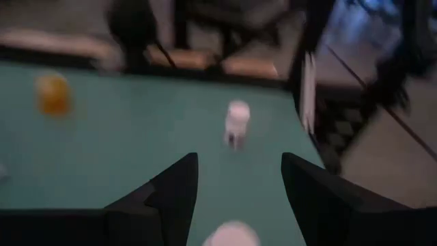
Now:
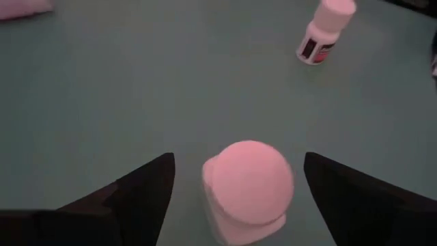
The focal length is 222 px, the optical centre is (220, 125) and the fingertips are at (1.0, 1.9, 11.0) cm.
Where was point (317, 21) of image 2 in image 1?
[230, 122]
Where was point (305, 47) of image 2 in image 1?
[229, 139]
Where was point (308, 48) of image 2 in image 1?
[230, 139]
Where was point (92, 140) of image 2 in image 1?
out of view
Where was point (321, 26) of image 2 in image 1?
[234, 123]
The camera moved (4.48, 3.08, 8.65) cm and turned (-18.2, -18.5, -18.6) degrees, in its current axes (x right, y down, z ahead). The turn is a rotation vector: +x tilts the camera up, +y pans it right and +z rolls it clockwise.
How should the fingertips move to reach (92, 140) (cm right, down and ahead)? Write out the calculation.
In image 1: out of view, so can't triangulate
Depth: about 19.2 cm
Right of the camera = (x - centre x) * depth / focal length = (92 - 220) * 19.2 / 222 = -11.1 cm
Down from the camera = (y - centre y) * depth / focal length = (140 - 125) * 19.2 / 222 = 1.3 cm
From the fingertips = (right, down, depth) - fingertips = (-11.1, 1.3, 19.2) - (1.0, 1.9, 11.0) = (-12.1, -0.6, 8.2) cm
Would the fingertips close on that exact spot? no
